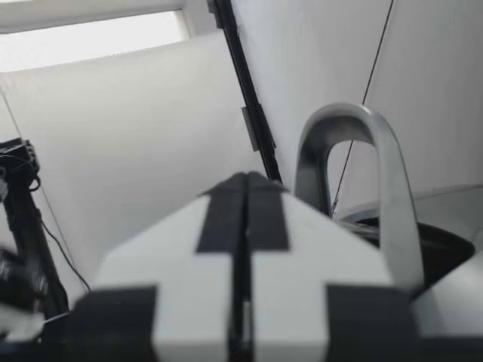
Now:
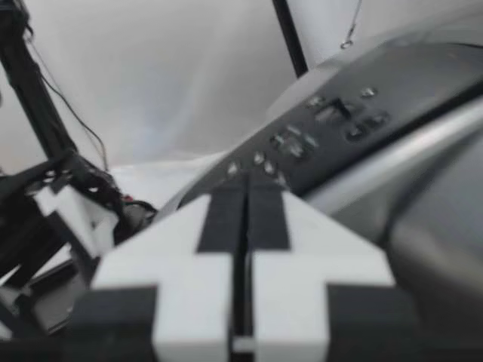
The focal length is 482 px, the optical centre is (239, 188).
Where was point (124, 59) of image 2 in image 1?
[128, 218]
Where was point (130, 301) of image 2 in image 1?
on the gripper
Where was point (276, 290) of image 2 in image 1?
moved
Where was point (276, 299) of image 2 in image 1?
moved
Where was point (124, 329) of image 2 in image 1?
on the gripper
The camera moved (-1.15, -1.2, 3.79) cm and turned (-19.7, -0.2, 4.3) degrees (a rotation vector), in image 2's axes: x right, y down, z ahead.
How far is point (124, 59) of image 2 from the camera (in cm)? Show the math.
Same point in image 1: (128, 218)
Lens distortion: small
With the camera's turn undone = (128, 218) rotated by (19.7, 0.2, -4.3) degrees = (122, 57)
Shift in x = 122 - 124 = -2 px, too small to triangulate
Depth by eye: about 88.3 cm
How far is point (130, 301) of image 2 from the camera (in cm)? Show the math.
Same point in image 1: it moves with the camera, so can't triangulate
Depth by eye: about 6.3 cm
